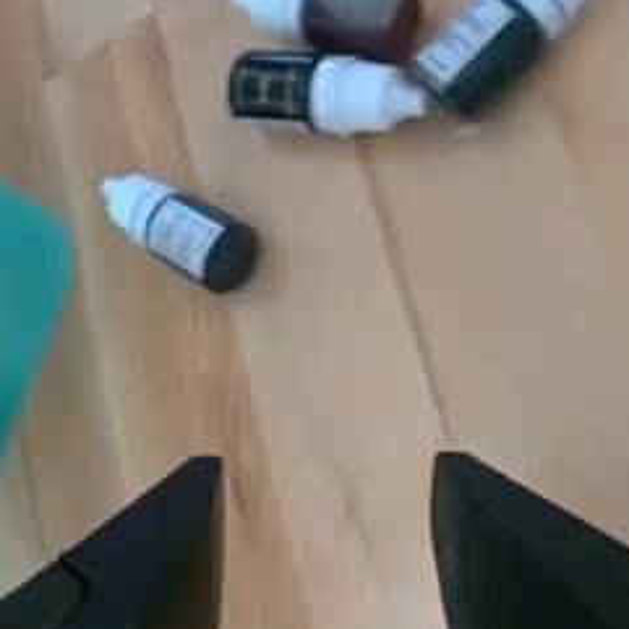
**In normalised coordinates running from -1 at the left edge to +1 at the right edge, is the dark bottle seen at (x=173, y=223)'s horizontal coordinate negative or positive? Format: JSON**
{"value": "negative"}

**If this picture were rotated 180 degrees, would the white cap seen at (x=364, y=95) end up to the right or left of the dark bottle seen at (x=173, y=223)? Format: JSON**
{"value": "left"}

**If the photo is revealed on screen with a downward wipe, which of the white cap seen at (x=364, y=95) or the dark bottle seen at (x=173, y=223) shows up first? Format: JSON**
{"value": "the white cap"}

